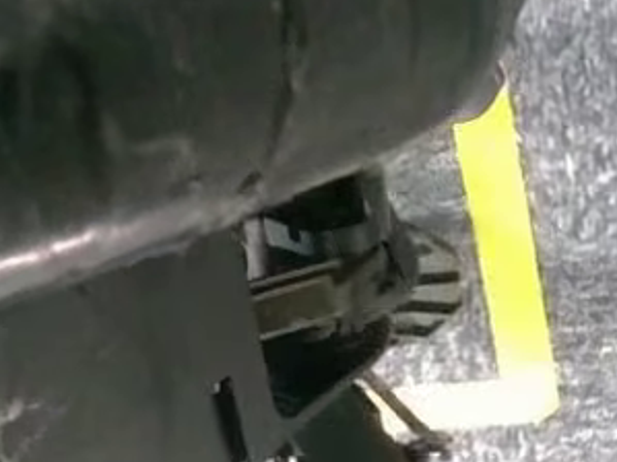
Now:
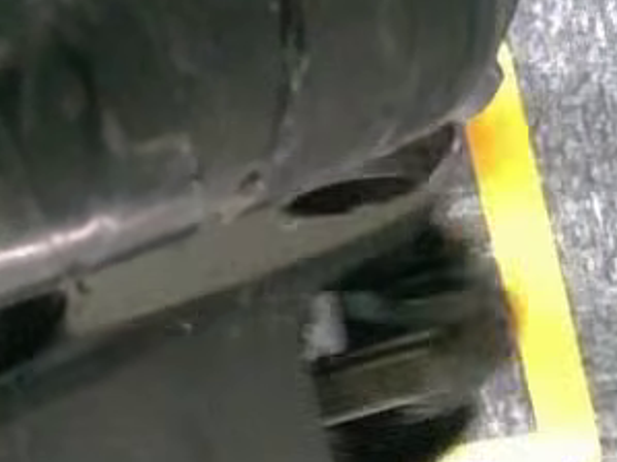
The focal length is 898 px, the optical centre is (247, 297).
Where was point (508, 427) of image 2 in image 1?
[472, 372]
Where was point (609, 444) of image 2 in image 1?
[567, 391]
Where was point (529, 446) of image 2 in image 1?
[490, 390]
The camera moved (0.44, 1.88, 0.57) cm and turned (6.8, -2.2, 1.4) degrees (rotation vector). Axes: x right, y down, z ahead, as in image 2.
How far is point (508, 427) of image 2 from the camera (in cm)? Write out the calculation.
In image 1: (472, 372)
Lens distortion: small
With the camera's turn undone = (472, 372) rotated by (-6.8, 2.2, -1.4) degrees = (516, 476)
Shift in y = 476 − 427 = 49 px
Pixels from centre = 476 − 297 = 179 px
Depth = (focal length × move down − pixels from centre × move ahead) / shift = (898 × 1.88 − 179 × 0.57) / 49 = (1688.24 − 102.03) / 49 = 1586.21 / 49 = 32.4 cm
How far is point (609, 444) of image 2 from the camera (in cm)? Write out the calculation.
In image 1: (567, 391)
Lens distortion: small
With the camera's turn undone = (567, 391) rotated by (-6.8, 2.2, -1.4) degrees = (617, 494)
Shift in y = 494 − 444 = 50 px
Pixels from centre = 494 − 297 = 197 px
Depth = (focal length × move down − pixels from centre × move ahead) / shift = (898 × 1.88 − 197 × 0.57) / 50 = (1688.24 − 112.29) / 50 = 1575.95 / 50 = 31.5 cm
